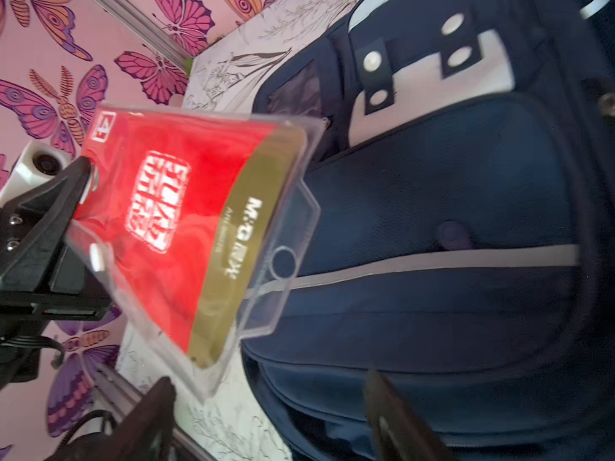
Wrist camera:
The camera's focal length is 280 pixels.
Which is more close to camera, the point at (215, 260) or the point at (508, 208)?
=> point at (215, 260)
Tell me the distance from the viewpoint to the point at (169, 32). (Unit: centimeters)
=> 67.0
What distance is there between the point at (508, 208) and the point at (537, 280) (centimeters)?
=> 4.1
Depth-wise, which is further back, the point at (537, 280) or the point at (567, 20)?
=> point at (567, 20)
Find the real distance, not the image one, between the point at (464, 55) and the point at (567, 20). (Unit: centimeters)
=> 5.3
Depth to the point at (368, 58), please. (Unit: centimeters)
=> 26.9
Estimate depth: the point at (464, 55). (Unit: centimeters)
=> 23.0
